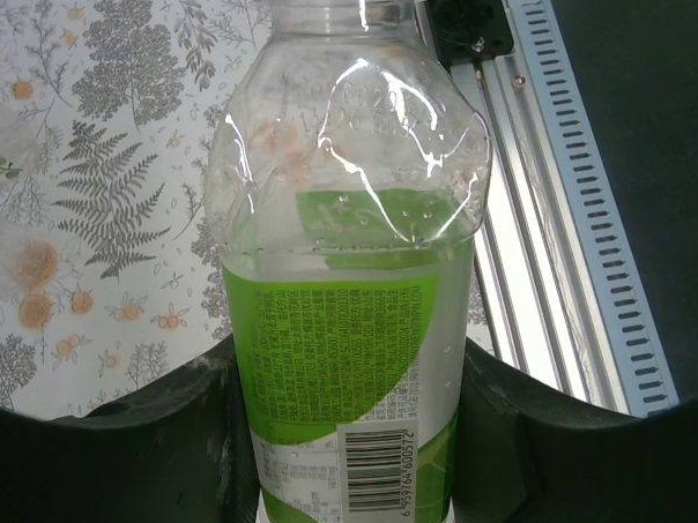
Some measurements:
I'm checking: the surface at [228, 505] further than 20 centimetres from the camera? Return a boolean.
false
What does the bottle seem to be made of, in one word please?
Plastic
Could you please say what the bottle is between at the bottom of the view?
The bottle is between the two black gripper fingers.
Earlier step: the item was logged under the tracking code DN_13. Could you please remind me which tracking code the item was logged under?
DN_13
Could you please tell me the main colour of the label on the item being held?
The label is mainly green.
